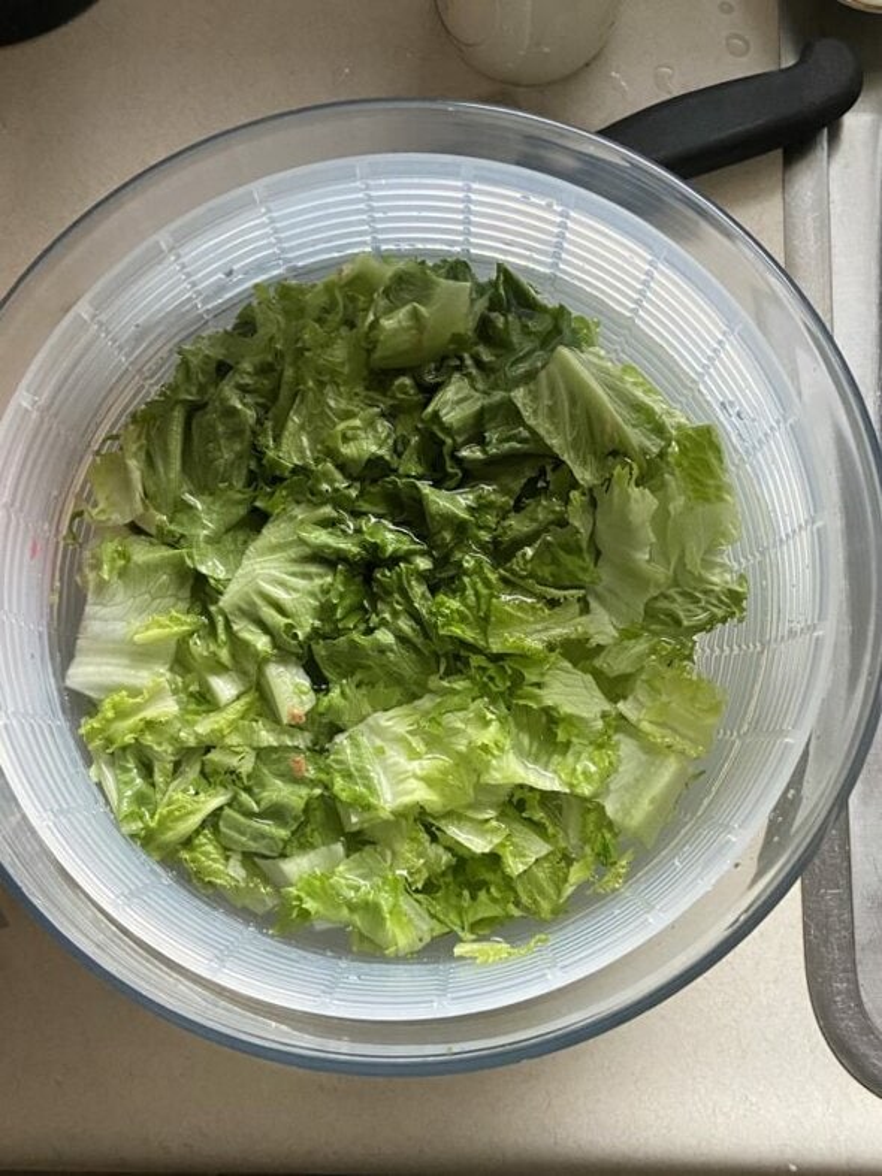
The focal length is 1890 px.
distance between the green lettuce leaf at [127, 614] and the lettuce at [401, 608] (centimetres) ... 8
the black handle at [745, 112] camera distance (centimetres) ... 60
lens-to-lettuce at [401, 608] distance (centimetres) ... 57
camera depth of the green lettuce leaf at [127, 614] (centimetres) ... 57
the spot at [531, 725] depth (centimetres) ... 57
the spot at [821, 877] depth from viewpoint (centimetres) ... 61
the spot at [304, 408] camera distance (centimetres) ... 58
